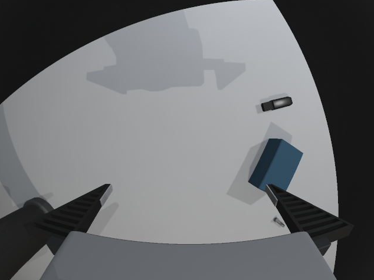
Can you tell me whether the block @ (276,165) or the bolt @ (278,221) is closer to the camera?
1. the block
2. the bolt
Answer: 1.
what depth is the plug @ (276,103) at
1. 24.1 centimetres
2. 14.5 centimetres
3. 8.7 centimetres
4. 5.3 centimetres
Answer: 1.
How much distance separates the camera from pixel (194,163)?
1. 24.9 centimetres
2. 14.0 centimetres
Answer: 1.
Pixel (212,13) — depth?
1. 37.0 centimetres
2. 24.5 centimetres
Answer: 2.
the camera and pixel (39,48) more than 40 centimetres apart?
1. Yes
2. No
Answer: 1.
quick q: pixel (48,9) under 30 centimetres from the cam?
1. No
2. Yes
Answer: 1.
